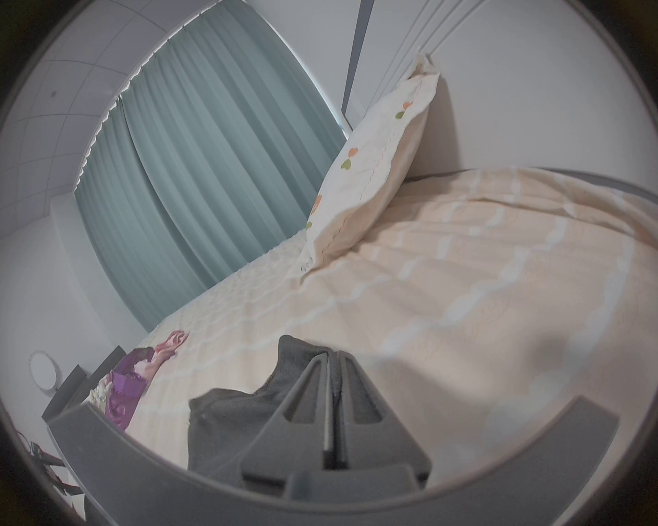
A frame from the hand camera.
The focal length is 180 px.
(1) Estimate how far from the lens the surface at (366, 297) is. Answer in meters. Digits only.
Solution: 0.170
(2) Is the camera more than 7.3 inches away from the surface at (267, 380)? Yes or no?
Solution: No
